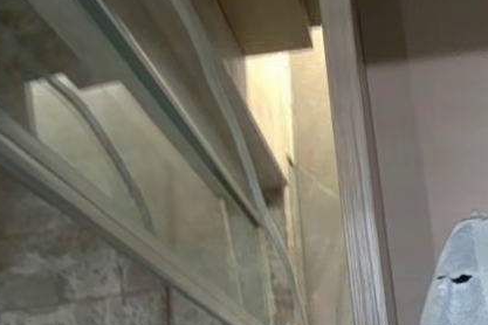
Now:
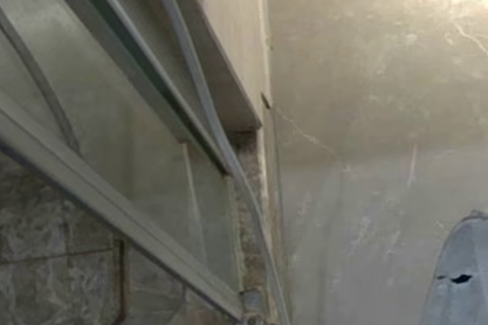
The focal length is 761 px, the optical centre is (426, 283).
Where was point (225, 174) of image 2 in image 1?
[257, 226]
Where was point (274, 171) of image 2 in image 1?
[298, 221]
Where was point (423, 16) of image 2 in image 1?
hidden
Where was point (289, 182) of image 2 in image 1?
[311, 230]
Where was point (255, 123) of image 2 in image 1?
[282, 181]
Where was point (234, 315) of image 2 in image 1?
out of view
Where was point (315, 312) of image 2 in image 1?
out of view
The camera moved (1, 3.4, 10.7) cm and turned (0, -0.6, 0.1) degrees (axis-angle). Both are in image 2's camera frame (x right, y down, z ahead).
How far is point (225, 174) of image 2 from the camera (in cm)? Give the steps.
In image 1: (257, 226)
Lens distortion: small
Corrected for the turn = (257, 226) rotated by (0, 0.6, -0.1) degrees = (265, 226)
Parallax in y = 226 − 174 = 52 px
Pixels from centre = 226 − 283 = -57 px
Depth = (focal length × move down − pixels from centre × move ahead) ÷ parallax = (761 × 3.4 − (-57) × 10.7) ÷ 52 = (2587.4 − (-609.9)) ÷ 52 = 3197.3 ÷ 52 = 61.5 cm
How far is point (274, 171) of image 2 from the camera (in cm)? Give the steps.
In image 1: (298, 221)
Lens distortion: small
Corrected for the turn = (298, 221) rotated by (0, 0.6, -0.1) degrees = (306, 221)
Parallax in y = 221 − 171 = 50 px
Pixels from centre = 221 − 283 = -62 px
Depth = (focal length × move down − pixels from centre × move ahead) ÷ parallax = (761 × 3.4 − (-62) × 10.7) ÷ 50 = (2587.4 − (-663.4)) ÷ 50 = 3250.8 ÷ 50 = 65.0 cm
